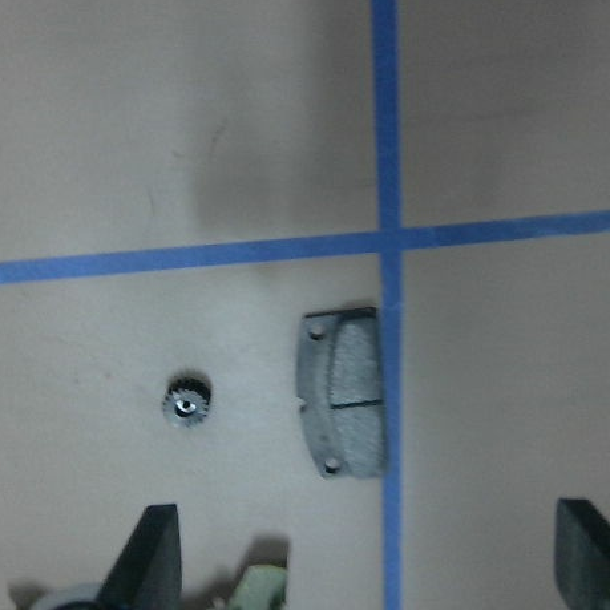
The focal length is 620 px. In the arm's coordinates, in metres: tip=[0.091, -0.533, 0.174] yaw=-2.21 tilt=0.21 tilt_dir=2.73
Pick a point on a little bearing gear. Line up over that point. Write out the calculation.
Little bearing gear: at (186, 398)
Spot straight below the gripper: (328, 321)
Gap right in the image ≈ -0.071 m
Gap up in the image ≈ -0.038 m
Image right, in the arm's axes = (cos(yaw), sin(yaw)) = (cos(-2.21), sin(-2.21)) = (-0.597, -0.803)
Image up, in the arm's axes = (-sin(yaw), cos(yaw)) = (0.803, -0.597)
Move = gap right × image right + gap up × image up = -0.071 × (-0.597, -0.803) + (-0.038) × (0.803, -0.597) = (0.012, 0.080) m
Target = tip + move = (0.091, -0.533) + (0.012, 0.080) = (0.103, -0.453) m
Length of the move = √(0.012² + 0.080²) = 0.081 m
Already lined up (within 0.02 m)? 0.081 ≥ 0.02, so no
